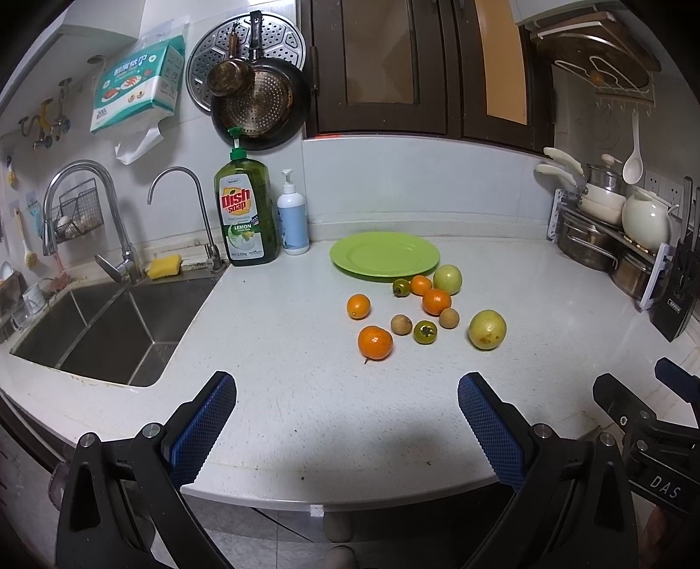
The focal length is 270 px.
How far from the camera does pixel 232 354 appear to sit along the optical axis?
1.079 ft

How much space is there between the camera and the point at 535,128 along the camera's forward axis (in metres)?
0.546

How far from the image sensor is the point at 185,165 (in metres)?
0.526

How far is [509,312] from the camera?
0.374 meters

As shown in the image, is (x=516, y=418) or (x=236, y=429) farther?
(x=236, y=429)

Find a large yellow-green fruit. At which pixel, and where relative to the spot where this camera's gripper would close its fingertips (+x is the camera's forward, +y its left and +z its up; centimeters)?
(487, 329), offset (16.1, -17.0, -0.4)

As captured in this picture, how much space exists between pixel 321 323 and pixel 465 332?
202 millimetres

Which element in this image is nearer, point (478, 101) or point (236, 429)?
point (236, 429)

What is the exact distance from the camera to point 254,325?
38.0 cm

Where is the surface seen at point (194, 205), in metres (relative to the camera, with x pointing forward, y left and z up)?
(0.589, 0.394, 0.237)

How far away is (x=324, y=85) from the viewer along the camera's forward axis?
1.672ft

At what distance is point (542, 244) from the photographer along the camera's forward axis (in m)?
0.632

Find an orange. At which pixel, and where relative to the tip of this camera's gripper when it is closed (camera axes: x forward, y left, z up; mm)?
(374, 342), offset (166, -32, -16)

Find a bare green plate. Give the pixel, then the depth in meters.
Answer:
(384, 255), 0.555 meters

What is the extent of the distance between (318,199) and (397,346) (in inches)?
16.80

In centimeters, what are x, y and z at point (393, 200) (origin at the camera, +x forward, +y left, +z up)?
(62.0, -11.3, 23.7)

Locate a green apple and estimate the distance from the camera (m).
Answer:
(447, 279), 0.408 m

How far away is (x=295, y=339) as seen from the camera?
35.2 centimetres

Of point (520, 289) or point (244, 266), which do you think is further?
point (244, 266)

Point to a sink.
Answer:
(92, 328)

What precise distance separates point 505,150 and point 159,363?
3.590 ft

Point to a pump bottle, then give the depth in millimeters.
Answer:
[293,226], 546 millimeters

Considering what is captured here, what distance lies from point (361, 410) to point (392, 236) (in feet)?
1.473
